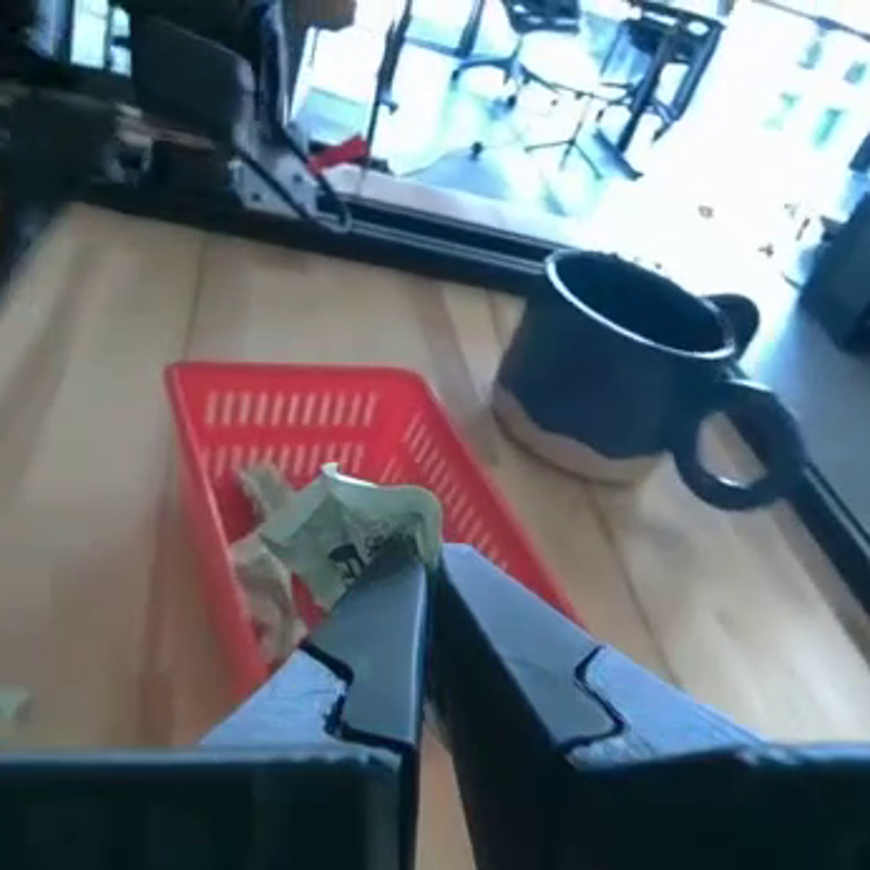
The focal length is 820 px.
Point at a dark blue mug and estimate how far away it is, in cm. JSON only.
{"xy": [614, 378], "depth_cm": 39.2}
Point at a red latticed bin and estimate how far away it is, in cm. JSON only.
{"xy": [297, 416], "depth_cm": 34.3}
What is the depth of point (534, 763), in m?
0.068
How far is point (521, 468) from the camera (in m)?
0.425
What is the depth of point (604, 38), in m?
3.634
